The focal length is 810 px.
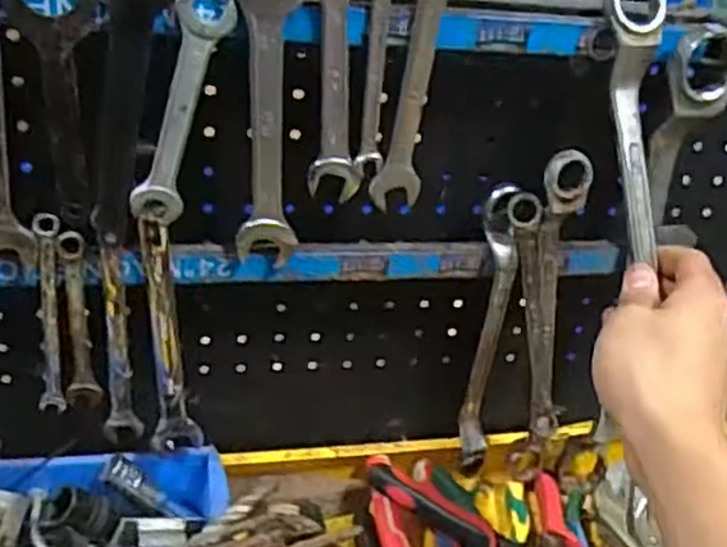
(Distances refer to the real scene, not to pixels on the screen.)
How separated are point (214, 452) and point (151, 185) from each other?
0.219 m

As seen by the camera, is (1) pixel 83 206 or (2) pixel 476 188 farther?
(2) pixel 476 188

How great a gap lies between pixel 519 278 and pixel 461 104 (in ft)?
0.399

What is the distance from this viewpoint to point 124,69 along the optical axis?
41.4 cm

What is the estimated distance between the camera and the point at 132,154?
0.437 metres

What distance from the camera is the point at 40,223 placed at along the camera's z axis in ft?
1.482

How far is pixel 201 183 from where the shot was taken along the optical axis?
48.6 cm

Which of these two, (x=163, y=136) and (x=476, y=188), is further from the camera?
(x=476, y=188)

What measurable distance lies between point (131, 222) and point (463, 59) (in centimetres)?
21.6

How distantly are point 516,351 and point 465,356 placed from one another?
1.59 inches

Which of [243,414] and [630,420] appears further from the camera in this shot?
[243,414]

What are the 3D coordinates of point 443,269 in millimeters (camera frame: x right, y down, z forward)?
(52, -2, 523)

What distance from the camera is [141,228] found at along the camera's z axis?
1.522 ft

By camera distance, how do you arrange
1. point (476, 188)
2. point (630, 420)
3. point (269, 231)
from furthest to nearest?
point (476, 188), point (269, 231), point (630, 420)

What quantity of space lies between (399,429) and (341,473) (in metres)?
0.058

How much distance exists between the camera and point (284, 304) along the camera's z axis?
0.547m

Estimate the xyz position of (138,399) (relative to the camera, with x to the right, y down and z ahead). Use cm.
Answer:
(-14.5, 8.1, 53.0)

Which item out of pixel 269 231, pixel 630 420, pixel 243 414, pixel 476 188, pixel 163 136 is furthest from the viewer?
pixel 243 414

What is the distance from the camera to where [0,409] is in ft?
1.720

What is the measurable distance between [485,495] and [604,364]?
0.278 m

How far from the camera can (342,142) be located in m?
0.462

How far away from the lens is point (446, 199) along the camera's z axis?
1.746 ft

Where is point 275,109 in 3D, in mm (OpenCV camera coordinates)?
(-47, -89, 439)
